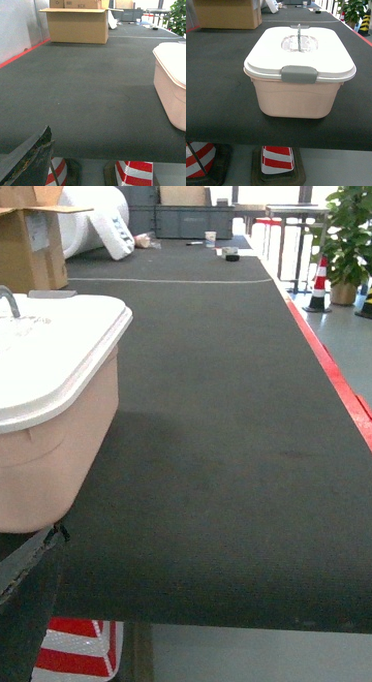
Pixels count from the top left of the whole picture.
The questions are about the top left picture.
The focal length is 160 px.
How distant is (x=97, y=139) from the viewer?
1.299ft

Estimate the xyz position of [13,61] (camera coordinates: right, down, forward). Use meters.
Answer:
(-0.448, -0.181, 0.920)

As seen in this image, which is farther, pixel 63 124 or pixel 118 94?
pixel 118 94

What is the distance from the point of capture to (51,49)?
3.676 ft

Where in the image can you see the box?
(79, 27)

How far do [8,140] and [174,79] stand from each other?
0.436 metres

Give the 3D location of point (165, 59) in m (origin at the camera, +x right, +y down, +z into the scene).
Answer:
(0.200, -0.093, 0.417)

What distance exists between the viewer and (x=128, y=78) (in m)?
0.682

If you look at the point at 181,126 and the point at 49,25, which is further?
the point at 49,25

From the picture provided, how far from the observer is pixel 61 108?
50.0 centimetres

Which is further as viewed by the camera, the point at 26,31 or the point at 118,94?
the point at 26,31

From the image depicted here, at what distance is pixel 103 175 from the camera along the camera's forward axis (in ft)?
3.756

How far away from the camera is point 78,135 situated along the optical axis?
1.338ft

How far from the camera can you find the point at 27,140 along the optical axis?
0.283 feet

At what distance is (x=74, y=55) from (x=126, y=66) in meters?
0.354

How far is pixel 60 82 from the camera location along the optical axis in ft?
2.175

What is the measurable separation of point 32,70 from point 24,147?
2.506 feet

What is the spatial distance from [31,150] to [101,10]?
115.8 cm
